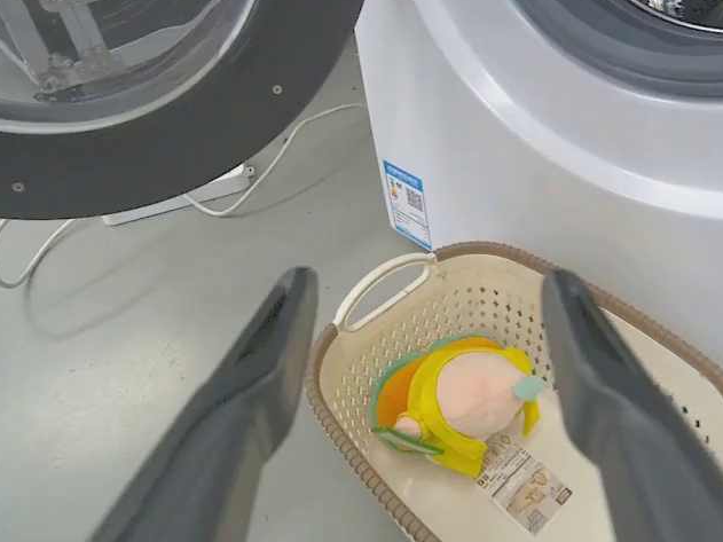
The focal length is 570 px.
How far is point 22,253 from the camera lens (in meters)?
0.928

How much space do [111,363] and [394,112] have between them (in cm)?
45.7

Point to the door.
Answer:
(26, 179)

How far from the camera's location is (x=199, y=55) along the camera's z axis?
0.443m

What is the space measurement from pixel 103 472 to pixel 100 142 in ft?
1.161

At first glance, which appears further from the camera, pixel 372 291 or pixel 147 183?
pixel 372 291

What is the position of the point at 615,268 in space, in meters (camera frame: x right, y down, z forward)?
(0.215, -0.002, 0.460)

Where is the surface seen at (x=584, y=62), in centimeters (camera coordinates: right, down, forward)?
(16.4, -15.4, 39.7)

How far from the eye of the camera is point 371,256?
773 mm

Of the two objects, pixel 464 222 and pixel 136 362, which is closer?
pixel 464 222

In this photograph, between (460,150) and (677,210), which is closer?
(677,210)

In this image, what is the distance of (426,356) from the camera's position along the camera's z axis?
53.1 cm

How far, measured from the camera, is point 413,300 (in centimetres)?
52.3

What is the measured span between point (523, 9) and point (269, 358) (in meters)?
0.413

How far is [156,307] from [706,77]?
0.684 m

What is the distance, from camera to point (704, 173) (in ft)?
1.193

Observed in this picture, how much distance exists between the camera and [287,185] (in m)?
0.941

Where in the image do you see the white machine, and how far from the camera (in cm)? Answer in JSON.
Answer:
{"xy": [713, 224], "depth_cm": 36.2}

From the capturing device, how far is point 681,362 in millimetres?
404
